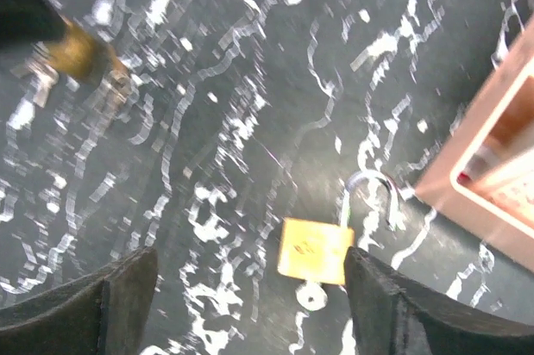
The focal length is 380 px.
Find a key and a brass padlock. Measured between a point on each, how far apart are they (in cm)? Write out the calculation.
Key: at (311, 295), depth ≈ 26.9 cm
Brass padlock: at (315, 250), depth ≈ 25.6 cm
Offset across the image ≈ 3.4 cm
Depth offset = 26.9 − 25.6 = 1.3 cm
Straight-line distance = √(offset across the image² + depth offset²) = √(3.4² + 1.3²) = 3.6 cm
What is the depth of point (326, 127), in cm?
27.3
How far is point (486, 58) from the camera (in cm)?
25.5
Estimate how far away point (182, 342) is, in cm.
29.0
